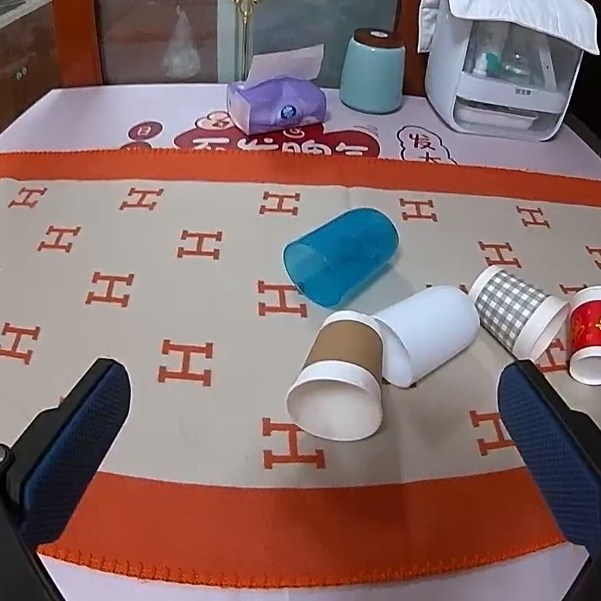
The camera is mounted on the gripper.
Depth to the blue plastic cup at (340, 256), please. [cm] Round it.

About 39 centimetres.

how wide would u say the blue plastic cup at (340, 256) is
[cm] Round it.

About 7 centimetres.

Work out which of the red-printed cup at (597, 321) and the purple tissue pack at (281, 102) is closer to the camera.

The red-printed cup.

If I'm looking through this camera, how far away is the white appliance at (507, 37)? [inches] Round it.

About 25 inches.

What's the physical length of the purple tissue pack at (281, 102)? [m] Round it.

About 0.15 metres.

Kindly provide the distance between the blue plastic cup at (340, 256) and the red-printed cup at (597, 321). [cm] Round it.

About 25 centimetres.

